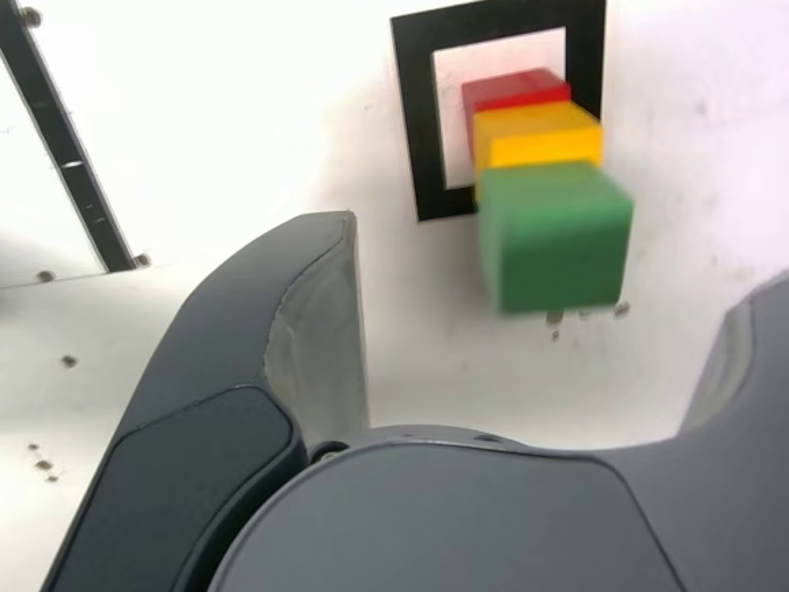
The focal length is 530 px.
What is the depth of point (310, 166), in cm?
28.3
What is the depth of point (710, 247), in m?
0.298
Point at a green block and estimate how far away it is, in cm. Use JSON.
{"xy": [554, 223], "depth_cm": 17.1}
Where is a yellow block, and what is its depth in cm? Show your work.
Position in the image: (533, 135)
Edge pixels: (475, 146), (601, 130)
Apparent size = sqrt((601 - 475)**2 + (146 - 130)**2) = 127 px
Actual size ~ 4.6 cm
Depth = focal length * actual size / apparent size = 530 * 4.6 / 127 = 19.2 cm
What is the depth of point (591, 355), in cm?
33.9
